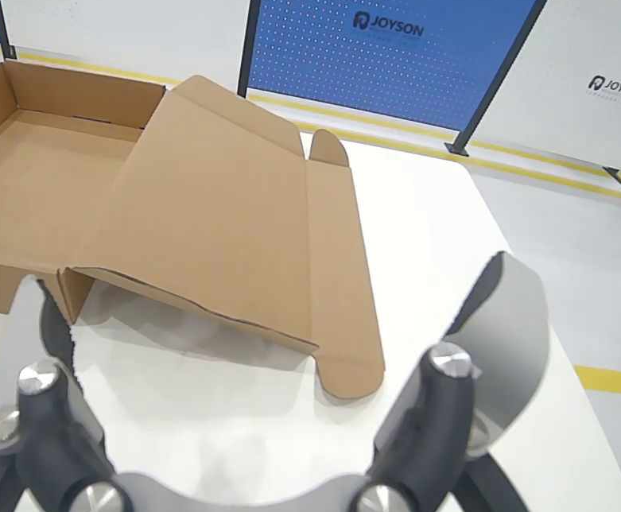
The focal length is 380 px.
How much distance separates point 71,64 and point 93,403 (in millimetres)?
2661

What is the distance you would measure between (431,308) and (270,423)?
0.21 metres

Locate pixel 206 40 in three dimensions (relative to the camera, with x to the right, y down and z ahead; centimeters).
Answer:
(-58.8, -125.0, 212.1)

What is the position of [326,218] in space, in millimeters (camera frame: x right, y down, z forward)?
(19, -44, 454)

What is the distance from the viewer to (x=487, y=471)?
8.5 centimetres

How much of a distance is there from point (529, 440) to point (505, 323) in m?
0.31

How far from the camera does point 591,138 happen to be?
8.558 feet

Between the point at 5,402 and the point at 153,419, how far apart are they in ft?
0.68

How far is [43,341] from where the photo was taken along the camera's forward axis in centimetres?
8.3

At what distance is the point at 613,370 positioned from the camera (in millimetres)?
1531

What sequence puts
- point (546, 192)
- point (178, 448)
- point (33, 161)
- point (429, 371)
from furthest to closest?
point (546, 192) > point (33, 161) > point (178, 448) > point (429, 371)

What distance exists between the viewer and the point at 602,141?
261.8cm

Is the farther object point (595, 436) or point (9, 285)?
point (595, 436)

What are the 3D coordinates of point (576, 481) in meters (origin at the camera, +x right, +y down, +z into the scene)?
(0.211, 0.178, 0.320)

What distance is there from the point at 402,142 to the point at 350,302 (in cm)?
226.2

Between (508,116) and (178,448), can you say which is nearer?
(178,448)

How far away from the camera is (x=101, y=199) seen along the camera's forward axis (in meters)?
0.38

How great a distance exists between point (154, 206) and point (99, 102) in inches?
10.54

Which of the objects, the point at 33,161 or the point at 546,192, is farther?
the point at 546,192

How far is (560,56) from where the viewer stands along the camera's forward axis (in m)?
2.25

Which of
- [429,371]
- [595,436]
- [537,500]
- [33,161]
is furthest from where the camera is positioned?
[33,161]

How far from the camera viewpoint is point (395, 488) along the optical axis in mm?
66

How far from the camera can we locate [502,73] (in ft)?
7.65
